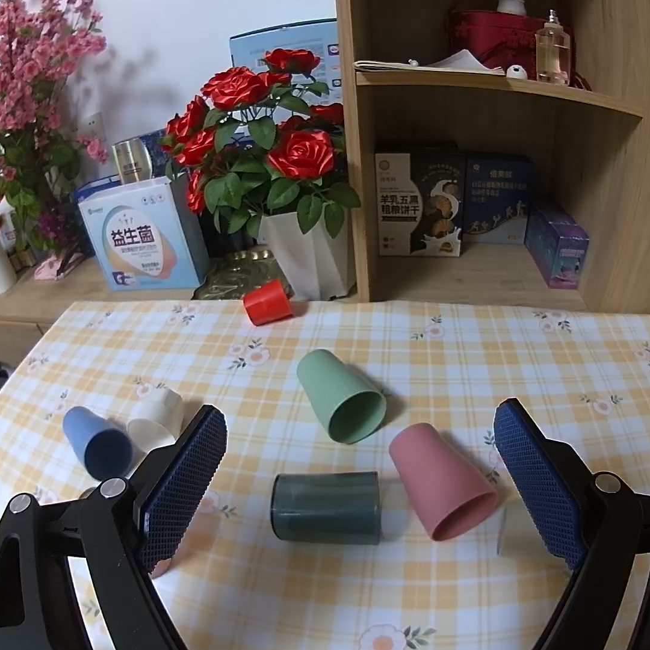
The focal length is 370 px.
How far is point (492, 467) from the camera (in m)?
0.346
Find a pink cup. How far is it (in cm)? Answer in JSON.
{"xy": [444, 482], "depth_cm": 27.4}
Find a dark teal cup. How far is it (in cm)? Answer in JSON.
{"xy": [325, 507], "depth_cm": 26.7}
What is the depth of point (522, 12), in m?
0.449
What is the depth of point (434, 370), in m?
0.468
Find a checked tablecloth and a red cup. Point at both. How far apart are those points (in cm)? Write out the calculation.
Checked tablecloth: pixel (483, 346), depth ≈ 49.8 cm
Red cup: pixel (268, 303), depth ≈ 54.1 cm
Difference in the image plane ≈ 31.4 cm
Depth difference = 54.1 - 49.8 = 4.3 cm
Total distance = √(difference in the image plane² + depth difference²) = √(31.4² + 4.3²) = 31.7 cm
